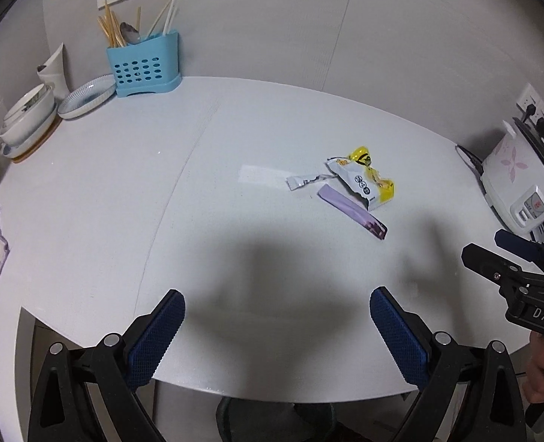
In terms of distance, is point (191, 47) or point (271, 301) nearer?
point (271, 301)

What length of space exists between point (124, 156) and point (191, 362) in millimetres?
302

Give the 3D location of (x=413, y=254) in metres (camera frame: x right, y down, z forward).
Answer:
(0.189, 0.043, 0.265)

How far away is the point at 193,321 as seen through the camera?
0.198 m

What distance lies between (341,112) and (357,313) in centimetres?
37.5

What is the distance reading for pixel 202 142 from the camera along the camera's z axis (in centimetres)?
32.2

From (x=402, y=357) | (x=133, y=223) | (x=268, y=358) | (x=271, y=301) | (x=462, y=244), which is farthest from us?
(x=462, y=244)

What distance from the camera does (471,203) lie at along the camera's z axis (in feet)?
1.146

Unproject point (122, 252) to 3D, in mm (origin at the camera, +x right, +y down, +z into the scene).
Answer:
(-171, 34, 222)

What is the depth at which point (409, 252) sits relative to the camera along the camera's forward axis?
266 mm

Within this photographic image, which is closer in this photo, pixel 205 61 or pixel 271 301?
pixel 271 301

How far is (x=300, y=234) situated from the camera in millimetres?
261

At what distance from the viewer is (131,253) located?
223mm

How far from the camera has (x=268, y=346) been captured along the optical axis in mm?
194

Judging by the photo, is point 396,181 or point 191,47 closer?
point 396,181

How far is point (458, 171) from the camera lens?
39.7 cm

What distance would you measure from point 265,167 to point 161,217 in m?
0.149

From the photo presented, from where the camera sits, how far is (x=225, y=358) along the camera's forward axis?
184 millimetres

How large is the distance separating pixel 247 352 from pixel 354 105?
49.8cm

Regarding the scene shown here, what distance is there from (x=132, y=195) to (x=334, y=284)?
0.269 m

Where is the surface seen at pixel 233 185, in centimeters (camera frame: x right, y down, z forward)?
(-4.9, -4.4, 28.5)

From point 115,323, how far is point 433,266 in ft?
1.302

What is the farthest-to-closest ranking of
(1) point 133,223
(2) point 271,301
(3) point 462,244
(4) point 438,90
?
(4) point 438,90 → (3) point 462,244 → (1) point 133,223 → (2) point 271,301
